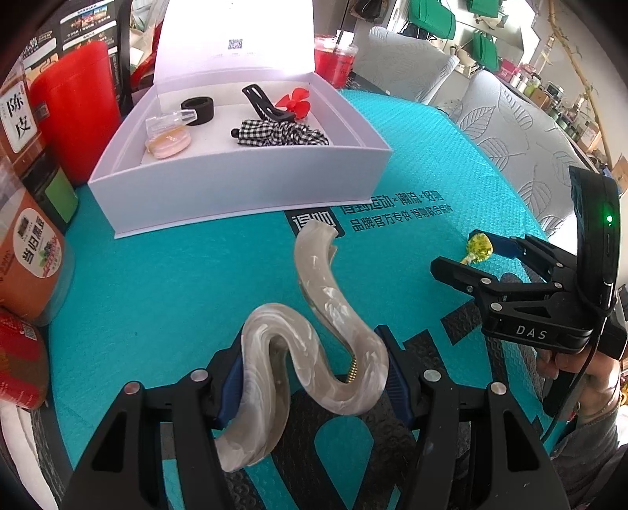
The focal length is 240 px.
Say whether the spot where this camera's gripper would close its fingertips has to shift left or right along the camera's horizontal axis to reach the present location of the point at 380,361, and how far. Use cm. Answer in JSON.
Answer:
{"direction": "right", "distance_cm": 2.5}

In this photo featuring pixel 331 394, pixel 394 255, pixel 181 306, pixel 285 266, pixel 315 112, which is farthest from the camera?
pixel 315 112

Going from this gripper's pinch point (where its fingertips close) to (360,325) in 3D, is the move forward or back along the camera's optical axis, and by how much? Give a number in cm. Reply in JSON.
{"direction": "back", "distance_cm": 3.9}

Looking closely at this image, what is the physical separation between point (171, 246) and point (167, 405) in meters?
0.118

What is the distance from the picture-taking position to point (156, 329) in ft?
0.392

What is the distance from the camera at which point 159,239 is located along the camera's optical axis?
15.0 cm

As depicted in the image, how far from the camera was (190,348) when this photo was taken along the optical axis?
4.70 inches

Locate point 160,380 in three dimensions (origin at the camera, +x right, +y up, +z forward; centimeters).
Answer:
(-8.7, -6.5, 10.6)

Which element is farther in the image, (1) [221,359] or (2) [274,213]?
(2) [274,213]

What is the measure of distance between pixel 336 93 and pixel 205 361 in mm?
276

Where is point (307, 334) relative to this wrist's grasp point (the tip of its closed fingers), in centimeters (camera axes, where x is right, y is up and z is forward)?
(-0.2, 0.8, -4.0)

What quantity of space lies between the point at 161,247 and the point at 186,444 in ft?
0.461

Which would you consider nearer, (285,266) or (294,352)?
(294,352)

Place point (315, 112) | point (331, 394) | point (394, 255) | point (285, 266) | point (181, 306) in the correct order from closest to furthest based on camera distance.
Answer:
point (331, 394) → point (181, 306) → point (285, 266) → point (394, 255) → point (315, 112)

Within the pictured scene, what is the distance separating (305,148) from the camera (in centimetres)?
13.8

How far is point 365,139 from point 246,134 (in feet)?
0.368

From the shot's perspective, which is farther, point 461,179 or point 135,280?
point 461,179

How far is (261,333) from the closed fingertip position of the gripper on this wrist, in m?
0.045

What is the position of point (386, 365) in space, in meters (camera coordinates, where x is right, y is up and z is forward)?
(0.028, -0.038, 0.083)

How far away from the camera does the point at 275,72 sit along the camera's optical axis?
242 mm

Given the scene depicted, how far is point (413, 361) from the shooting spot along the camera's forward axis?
8.4 centimetres

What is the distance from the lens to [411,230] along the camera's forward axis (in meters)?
0.198

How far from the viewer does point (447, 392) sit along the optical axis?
0.207ft

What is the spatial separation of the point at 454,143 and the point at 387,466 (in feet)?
1.471

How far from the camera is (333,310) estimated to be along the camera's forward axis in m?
0.095

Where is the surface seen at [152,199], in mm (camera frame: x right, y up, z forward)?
(-107, 44, 130)

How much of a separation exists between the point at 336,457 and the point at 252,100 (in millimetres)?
337
